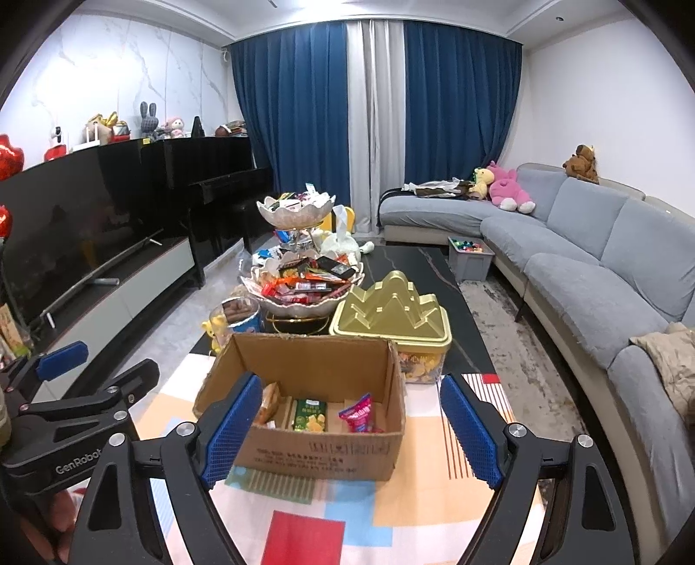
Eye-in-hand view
Q1. Compute the depth of the spot at (219,369) in camera coordinates.
A1. 12.5 in

Q2. Compute the depth of the cardboard box near (313,443) in camera coordinates.
A2. 9.5 in

Q3. Compute the depth of the gold tin near (391,313) in camera coordinates.
A3. 16.7 in

Q4. Compute the depth of the spot at (170,281) in camera coordinates.
A4. 54.7 in

